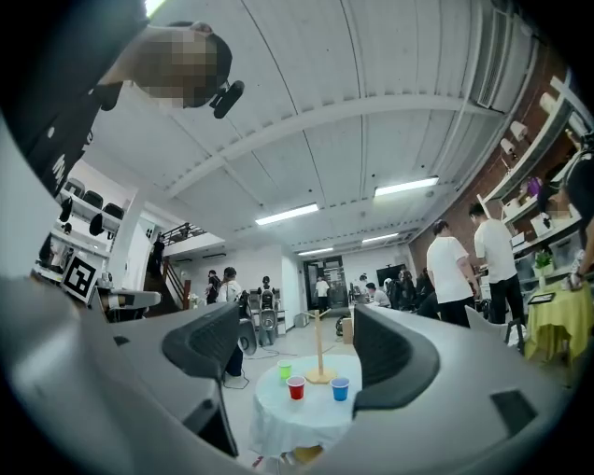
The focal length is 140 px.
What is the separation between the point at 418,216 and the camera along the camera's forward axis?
3.832m

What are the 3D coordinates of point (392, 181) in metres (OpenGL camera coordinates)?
(1.891, 1.096, -2.369)

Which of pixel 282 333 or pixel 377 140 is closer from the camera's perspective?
pixel 377 140

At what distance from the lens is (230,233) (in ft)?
12.465

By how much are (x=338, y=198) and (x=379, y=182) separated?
0.883 m

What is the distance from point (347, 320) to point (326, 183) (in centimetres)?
274.5

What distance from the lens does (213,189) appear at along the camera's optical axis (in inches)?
91.17

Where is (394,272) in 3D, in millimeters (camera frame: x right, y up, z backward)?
(3931, -1401, -4979)

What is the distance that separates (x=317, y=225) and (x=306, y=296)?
12.218ft

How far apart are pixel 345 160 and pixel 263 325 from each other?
11.836ft

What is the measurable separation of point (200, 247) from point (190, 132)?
3.934m

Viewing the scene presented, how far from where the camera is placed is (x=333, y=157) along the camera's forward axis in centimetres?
189.4

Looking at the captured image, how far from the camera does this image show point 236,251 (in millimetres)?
5123

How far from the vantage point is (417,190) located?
260.3 cm

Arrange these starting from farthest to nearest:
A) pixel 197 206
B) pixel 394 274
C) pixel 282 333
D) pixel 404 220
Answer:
1. pixel 394 274
2. pixel 404 220
3. pixel 282 333
4. pixel 197 206

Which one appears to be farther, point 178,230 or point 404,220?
point 178,230

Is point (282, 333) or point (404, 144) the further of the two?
point (282, 333)

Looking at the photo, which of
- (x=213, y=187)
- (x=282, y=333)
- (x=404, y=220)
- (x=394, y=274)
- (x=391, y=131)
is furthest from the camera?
(x=394, y=274)

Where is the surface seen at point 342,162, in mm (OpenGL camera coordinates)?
(712, 1166, -1997)

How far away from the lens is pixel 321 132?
152.2 cm

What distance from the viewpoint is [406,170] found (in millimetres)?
2071

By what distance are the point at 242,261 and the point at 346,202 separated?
398.5cm

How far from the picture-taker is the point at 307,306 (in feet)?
19.622
